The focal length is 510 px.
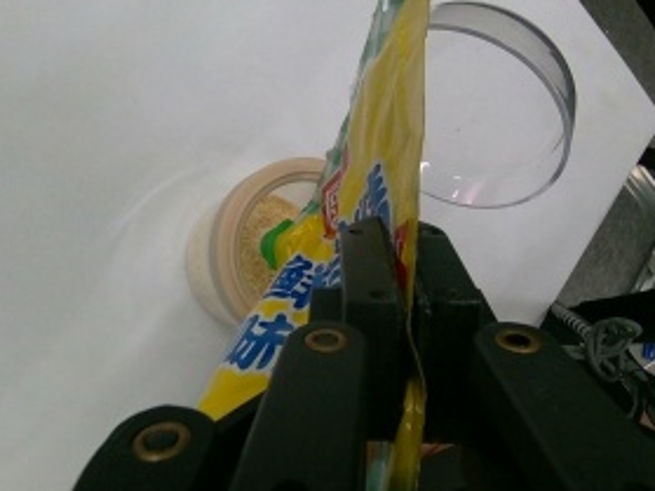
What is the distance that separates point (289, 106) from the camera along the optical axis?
31.1cm

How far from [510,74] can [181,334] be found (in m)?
0.21

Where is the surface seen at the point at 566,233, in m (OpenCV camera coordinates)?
(0.187, -0.009, 0.392)

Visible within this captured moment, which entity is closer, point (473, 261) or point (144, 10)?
point (144, 10)

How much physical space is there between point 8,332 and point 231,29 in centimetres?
20.2

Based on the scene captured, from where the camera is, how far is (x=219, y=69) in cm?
29.6

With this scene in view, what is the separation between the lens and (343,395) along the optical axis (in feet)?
0.21

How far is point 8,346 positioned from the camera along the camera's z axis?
24.9 centimetres

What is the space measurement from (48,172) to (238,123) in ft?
0.34

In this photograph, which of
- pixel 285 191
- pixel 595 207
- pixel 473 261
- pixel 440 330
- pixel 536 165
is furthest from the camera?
pixel 595 207

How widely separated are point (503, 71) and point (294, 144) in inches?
6.46

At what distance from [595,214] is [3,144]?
1.328 feet

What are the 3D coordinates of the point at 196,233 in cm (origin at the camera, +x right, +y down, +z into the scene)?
(-7.3, -0.6, 28.6)

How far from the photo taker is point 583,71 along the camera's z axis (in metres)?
0.41

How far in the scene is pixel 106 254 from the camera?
26.8 centimetres

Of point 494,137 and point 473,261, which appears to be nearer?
point 494,137

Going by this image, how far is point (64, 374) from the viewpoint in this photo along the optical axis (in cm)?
25.8

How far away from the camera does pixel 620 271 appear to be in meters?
1.37

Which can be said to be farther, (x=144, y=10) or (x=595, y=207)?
(x=595, y=207)

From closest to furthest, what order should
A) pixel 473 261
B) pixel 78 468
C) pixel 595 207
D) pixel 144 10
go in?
pixel 78 468
pixel 144 10
pixel 473 261
pixel 595 207

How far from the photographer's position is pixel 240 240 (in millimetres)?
202

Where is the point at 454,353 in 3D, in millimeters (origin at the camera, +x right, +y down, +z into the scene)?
(21, 18, 82)

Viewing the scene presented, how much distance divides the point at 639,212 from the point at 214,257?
1509 millimetres
